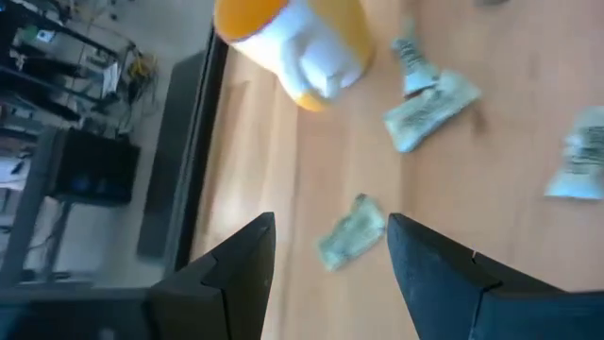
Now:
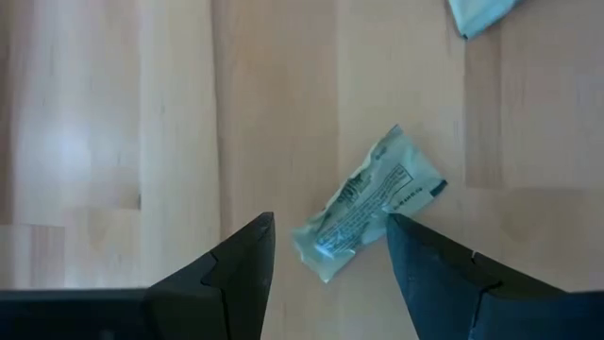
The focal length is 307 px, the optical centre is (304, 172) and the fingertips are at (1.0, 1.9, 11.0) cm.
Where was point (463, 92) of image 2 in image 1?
[399, 180]
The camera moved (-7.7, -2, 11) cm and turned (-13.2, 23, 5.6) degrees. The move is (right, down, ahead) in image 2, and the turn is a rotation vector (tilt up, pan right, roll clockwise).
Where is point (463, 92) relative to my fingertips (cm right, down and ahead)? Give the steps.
In image 1: (399, 180)
Lens distortion: small
With the camera's turn undone = (399, 180) rotated by (13.2, -23, -5.6) degrees = (270, 105)
Shift in x = 270 - 463 = -193 px
Pixels from centre = 270 - 304 = -34 px
Depth = (focal length * move right - pixels from centre * move ahead) / shift = (307 * (-7.7) - (-34) * 11) / (-193) = (-2363.9 - (-374)) / (-193) = -1989.9 / (-193) = 10.3 cm
Right of the camera = (x - centre x) * depth / focal length = (463 - 304) * 10.3 / 307 = 5.3 cm
Down from the camera = (y - centre y) * depth / focal length = (92 - 172) * 10.3 / 307 = -2.7 cm
Offset = (right, down, depth) - fingertips = (5.3, -2.7, 10.3) - (1.0, 1.9, 11.0) = (4.3, -4.6, -0.7) cm
Between the fingers? no
